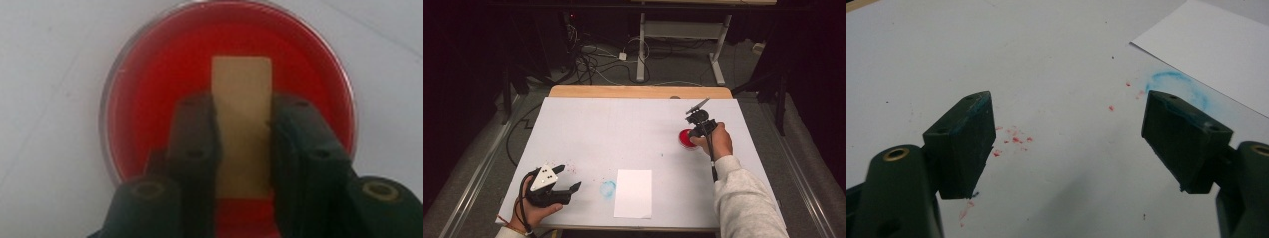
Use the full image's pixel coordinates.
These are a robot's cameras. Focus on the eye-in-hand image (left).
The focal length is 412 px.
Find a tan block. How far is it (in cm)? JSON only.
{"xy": [242, 123], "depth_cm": 9.6}
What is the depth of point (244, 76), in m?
0.096
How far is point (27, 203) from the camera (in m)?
0.132
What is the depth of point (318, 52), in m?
0.132
